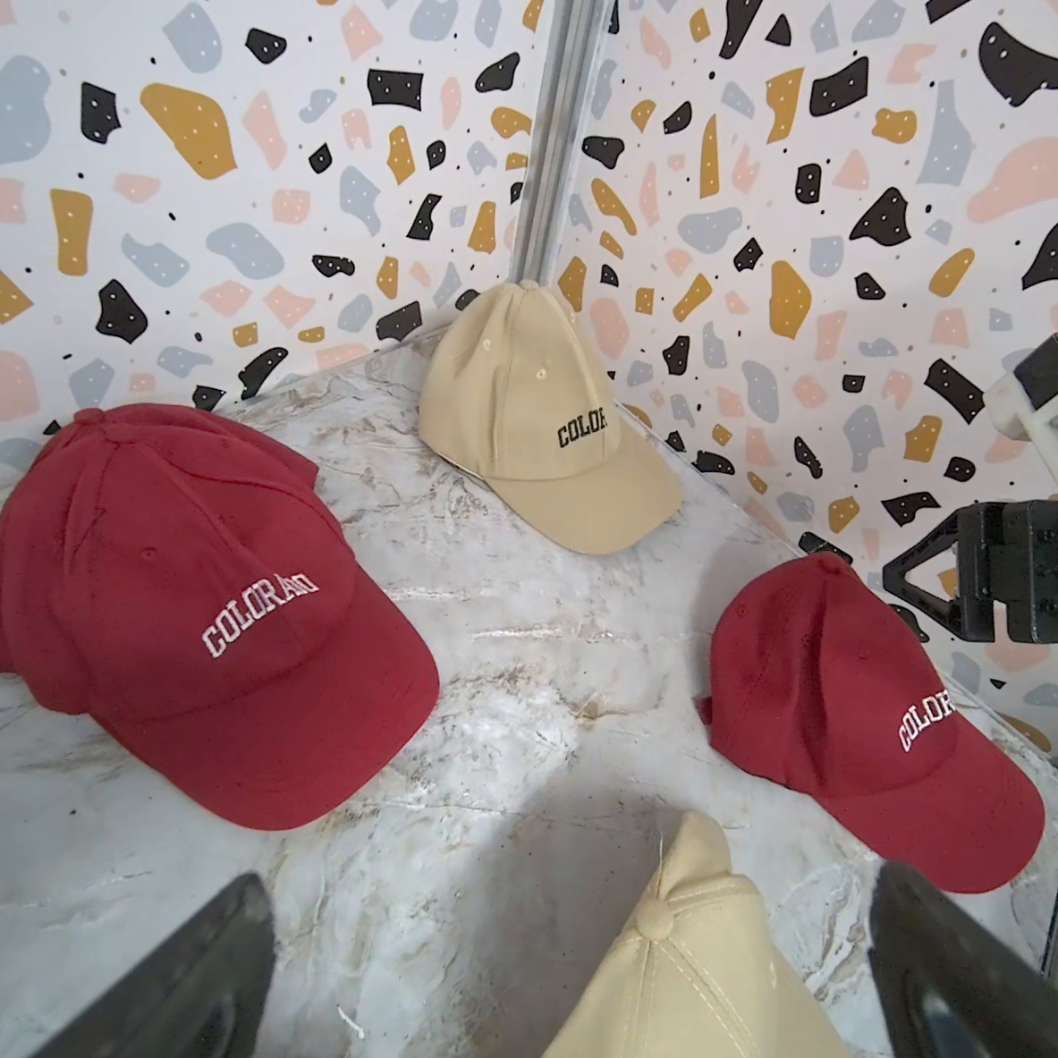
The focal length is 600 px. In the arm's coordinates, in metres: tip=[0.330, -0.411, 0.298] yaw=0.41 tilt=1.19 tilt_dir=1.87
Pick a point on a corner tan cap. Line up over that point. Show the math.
Corner tan cap: at (520, 418)
Going straight down, the gripper lands at: (430, 1038)
Gap right in the picture ≈ 0.016 m
Gap up in the picture ≈ 0.388 m
Picture right, in the arm's axes = (cos(yaw), sin(yaw)) = (cos(0.41), sin(0.41)) = (0.917, 0.399)
Picture up, in the arm's axes = (-sin(yaw), cos(yaw)) = (-0.399, 0.917)
Move = gap right × picture right + gap up × picture up = 0.016 × (0.917, 0.399) + 0.388 × (-0.399, 0.917) = (-0.140, 0.362) m
New position = tip + move = (0.330, -0.411) + (-0.140, 0.362) = (0.190, -0.049) m
Length of the move = √((-0.140)² + 0.362²) = 0.388 m
Lined up before the move (within 0.02 m)? 0.388 ≥ 0.02, so no
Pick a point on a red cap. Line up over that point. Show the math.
Red cap: at (181, 609)
Going straight down, the gripper lands at: (430, 1038)
Gap right in the picture ≈ -0.161 m
Gap up in the picture ≈ 0.165 m
Picture right, in the arm's axes = (cos(yaw), sin(yaw)) = (cos(0.41), sin(0.41)) = (0.917, 0.399)
Picture up, in the arm's axes = (-sin(yaw), cos(yaw)) = (-0.399, 0.917)
Move = gap right × picture right + gap up × picture up = -0.161 × (0.917, 0.399) + 0.165 × (-0.399, 0.917) = (-0.213, 0.087) m
New position = tip + move = (0.330, -0.411) + (-0.213, 0.087) = (0.117, -0.324) m
Length of the move = √((-0.213)² + 0.087²) = 0.230 m
Lined up before the move (within 0.02 m)? 0.230 ≥ 0.02, so no
